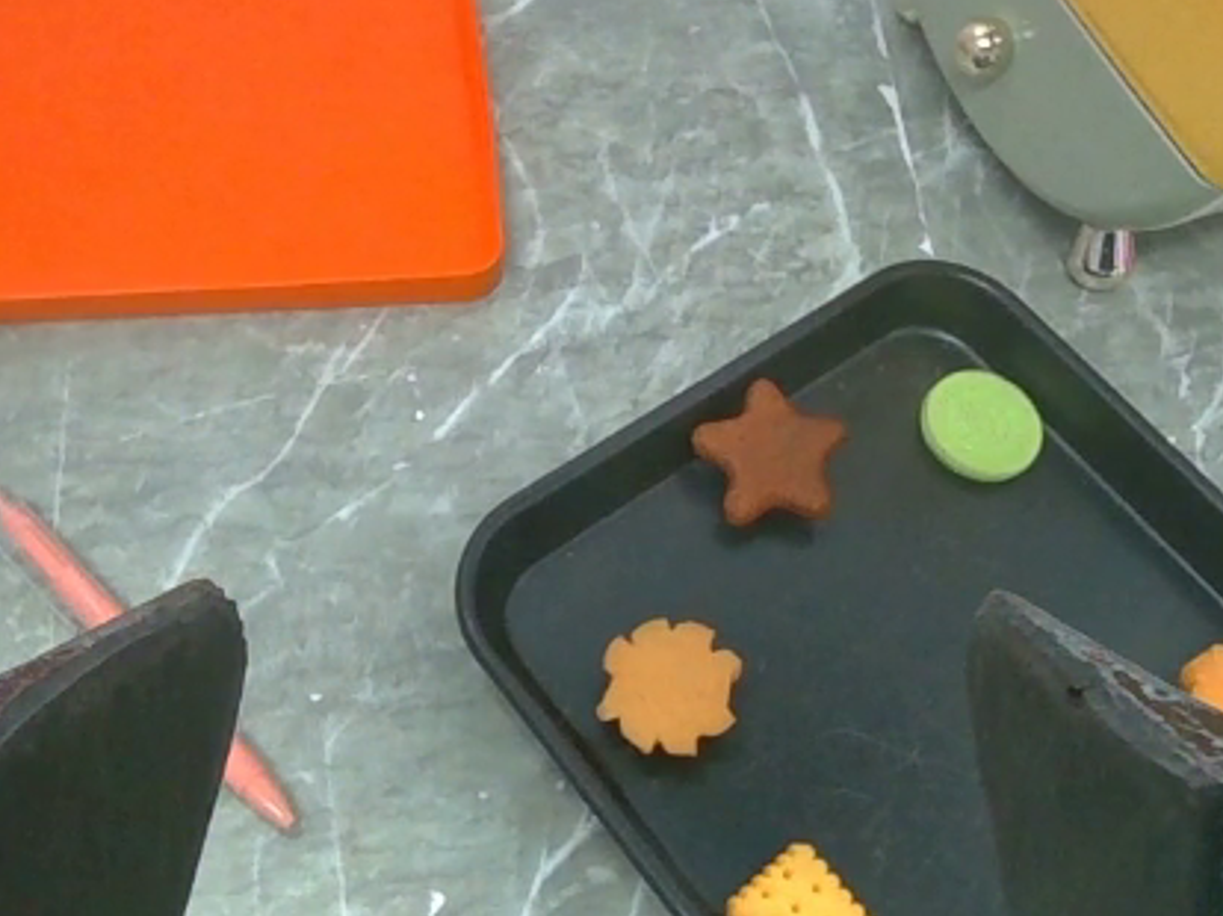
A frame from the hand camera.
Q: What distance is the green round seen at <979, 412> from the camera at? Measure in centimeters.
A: Approximately 46.2 centimeters.
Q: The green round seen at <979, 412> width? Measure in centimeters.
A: Best guess: 4.4 centimeters.
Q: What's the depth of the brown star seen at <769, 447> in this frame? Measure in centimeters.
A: 43.1 centimeters or so.
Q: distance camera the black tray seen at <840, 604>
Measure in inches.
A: Around 16.7 inches.
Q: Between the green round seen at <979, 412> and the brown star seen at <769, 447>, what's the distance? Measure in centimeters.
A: Best guess: 8.6 centimeters.
